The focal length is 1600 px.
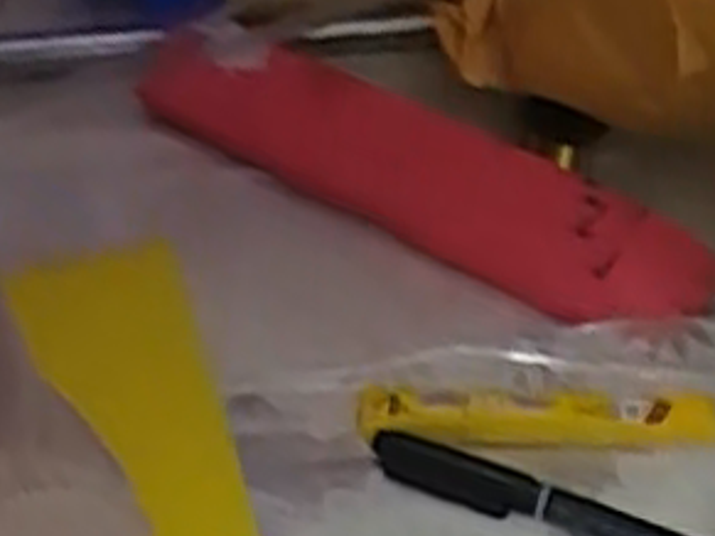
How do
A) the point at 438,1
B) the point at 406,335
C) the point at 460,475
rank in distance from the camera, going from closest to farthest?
the point at 460,475, the point at 406,335, the point at 438,1

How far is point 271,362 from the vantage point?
1.579 feet

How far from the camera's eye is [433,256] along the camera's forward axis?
513mm

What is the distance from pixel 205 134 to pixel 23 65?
7.2 centimetres

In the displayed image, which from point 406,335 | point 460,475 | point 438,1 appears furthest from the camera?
point 438,1

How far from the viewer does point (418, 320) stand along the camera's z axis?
19.33 inches

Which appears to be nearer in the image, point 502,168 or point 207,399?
point 207,399

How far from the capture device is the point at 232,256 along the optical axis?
20.38 inches

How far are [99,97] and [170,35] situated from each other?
3.3 cm

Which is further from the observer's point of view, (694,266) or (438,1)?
(438,1)

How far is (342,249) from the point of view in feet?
1.698

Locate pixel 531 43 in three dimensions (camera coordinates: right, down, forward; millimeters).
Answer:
(57, -74, 525)

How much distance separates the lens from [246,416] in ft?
1.538

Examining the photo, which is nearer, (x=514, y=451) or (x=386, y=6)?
(x=514, y=451)

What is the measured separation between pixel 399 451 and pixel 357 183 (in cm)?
11.4

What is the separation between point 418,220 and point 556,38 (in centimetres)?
7.3

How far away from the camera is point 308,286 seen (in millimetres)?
503

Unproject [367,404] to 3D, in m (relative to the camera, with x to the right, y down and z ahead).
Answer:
(0.003, 0.040, 0.464)

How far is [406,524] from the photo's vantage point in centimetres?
43.7

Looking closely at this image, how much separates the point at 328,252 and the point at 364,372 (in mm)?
59

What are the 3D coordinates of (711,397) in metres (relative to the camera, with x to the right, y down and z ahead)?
(0.105, 0.038, 0.465)

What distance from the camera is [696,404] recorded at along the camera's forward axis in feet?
1.519

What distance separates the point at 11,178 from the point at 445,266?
15.0 cm
